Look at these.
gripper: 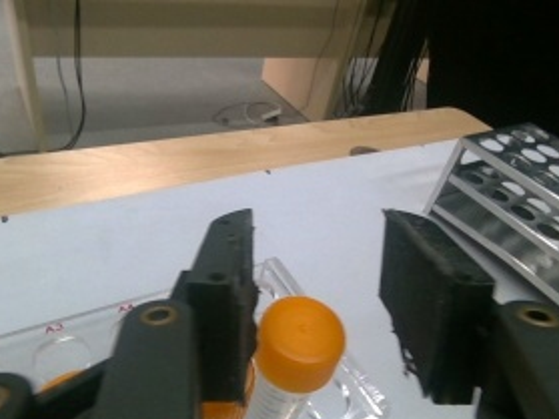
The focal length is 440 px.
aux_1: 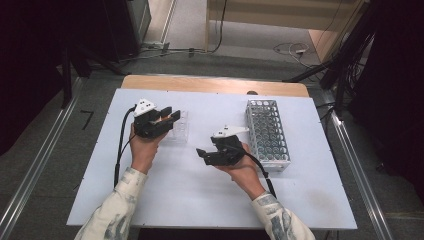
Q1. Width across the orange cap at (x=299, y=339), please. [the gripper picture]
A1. 19 mm

